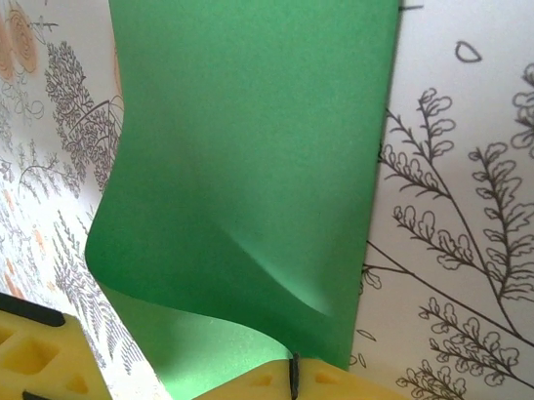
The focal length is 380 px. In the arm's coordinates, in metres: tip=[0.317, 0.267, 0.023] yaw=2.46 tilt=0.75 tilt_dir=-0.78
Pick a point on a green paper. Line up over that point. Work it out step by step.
Green paper: pixel (232, 219)
Going straight down, the gripper lands at: (316, 360)
Error right in the picture ≈ -0.028 m
Error up in the picture ≈ 0.034 m
Picture right, in the arm's axes = (cos(yaw), sin(yaw)) = (cos(2.46), sin(2.46)) = (-0.777, 0.630)
Picture up, in the arm's axes = (-sin(yaw), cos(yaw)) = (-0.630, -0.777)
Move = error right × picture right + error up × picture up = -0.028 × (-0.777, 0.630) + 0.034 × (-0.630, -0.777) = (0.000, -0.044) m
New position = tip + move = (0.317, 0.267) + (0.000, -0.044) = (0.317, 0.223) m
Distance to move = √(0.000² + (-0.044)²) = 0.044 m
Lined up to begin with (within 0.02 m)? 0.044 ≥ 0.02, so no
